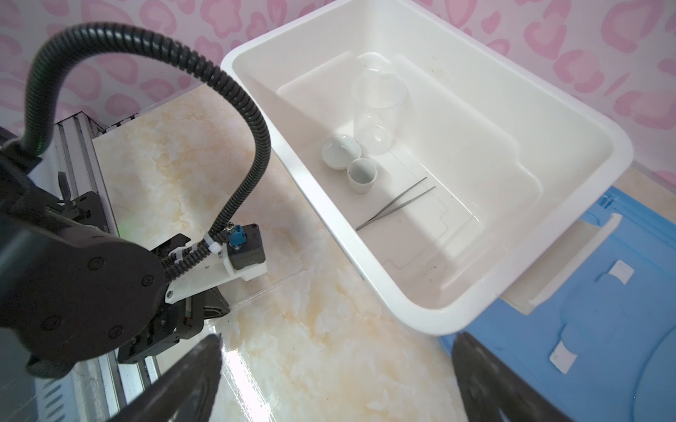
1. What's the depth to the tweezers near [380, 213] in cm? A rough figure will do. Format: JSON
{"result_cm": 36}
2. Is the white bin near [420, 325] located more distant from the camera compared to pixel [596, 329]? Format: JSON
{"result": false}
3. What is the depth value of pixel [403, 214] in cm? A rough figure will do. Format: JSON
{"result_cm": 35}
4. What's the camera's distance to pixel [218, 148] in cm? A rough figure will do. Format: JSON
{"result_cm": 43}
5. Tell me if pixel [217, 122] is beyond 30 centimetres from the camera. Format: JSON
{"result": true}
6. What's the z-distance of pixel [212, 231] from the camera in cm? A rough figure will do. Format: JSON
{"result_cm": 20}
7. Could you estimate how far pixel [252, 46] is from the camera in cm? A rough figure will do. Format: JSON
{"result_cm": 26}
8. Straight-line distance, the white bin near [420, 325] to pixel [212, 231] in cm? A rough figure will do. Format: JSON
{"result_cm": 17}
